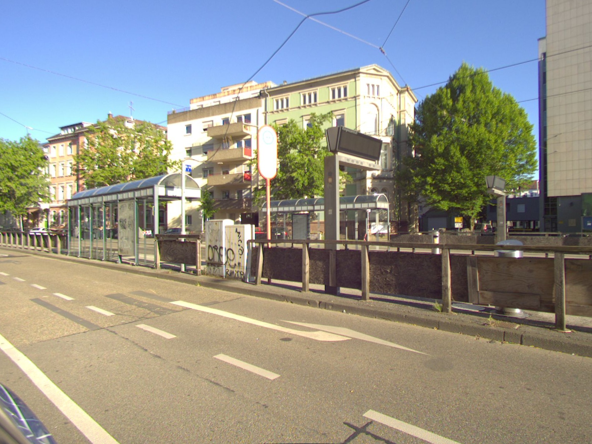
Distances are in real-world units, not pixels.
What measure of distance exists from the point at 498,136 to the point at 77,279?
96.0ft

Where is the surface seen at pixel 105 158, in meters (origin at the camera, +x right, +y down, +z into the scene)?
(-20.76, -6.70, 40.91)

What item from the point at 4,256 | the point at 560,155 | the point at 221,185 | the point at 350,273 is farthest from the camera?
the point at 221,185

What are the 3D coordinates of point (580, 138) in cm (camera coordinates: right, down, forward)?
(2484, -712, 3148)

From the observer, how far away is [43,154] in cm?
5876

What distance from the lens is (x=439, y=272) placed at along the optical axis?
559 centimetres

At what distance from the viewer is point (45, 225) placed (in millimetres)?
63290

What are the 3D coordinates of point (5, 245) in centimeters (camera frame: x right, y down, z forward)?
(-2003, 156, 2610)

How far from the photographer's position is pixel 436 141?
98.4 feet

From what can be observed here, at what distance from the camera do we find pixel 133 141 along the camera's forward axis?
42286 millimetres

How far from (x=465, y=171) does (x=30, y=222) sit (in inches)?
2735

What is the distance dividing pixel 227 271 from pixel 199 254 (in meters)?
1.08

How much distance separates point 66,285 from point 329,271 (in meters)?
6.95

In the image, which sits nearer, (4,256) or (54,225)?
(4,256)

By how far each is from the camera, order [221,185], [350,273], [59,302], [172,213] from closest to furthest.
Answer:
[350,273] < [59,302] < [221,185] < [172,213]

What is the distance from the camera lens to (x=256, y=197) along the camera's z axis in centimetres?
3380

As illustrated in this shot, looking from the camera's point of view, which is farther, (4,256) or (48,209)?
(48,209)

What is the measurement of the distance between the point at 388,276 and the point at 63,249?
682 inches

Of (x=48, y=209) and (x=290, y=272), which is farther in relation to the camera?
(x=48, y=209)

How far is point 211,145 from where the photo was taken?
44568 mm

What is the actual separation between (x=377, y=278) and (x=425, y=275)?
85 cm

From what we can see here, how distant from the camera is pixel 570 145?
3199 centimetres

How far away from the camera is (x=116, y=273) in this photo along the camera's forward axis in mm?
11989
